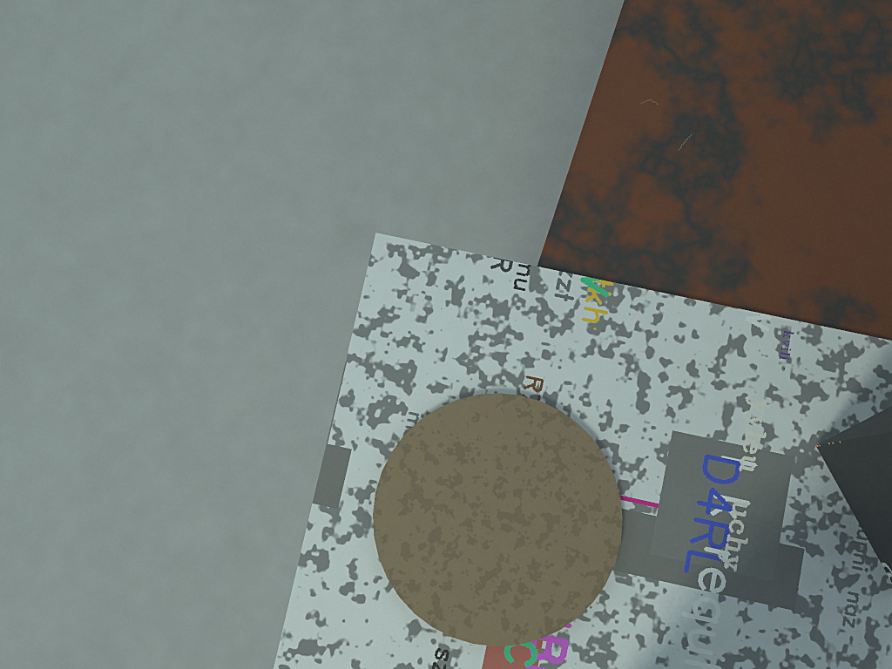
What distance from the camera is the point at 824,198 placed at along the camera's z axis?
0.40 m

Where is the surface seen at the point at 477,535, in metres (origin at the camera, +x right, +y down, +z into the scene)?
(0.011, 0.070, 0.375)

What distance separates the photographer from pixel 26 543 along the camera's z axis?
106.6 centimetres

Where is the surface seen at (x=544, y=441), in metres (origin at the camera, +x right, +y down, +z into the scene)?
(0.035, 0.038, 0.379)

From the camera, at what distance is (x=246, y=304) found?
3.611 feet

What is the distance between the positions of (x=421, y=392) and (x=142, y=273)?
787 millimetres

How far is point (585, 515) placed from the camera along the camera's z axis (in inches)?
14.76

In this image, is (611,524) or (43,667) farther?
(43,667)

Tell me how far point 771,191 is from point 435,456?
159mm

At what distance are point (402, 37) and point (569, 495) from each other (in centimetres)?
85.8

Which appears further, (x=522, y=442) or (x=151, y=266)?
(x=151, y=266)

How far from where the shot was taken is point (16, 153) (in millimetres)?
1130

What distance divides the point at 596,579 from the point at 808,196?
16.2 centimetres

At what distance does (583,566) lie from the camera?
0.37 meters

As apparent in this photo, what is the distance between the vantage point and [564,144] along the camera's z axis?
1122 millimetres

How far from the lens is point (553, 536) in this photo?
37.4cm
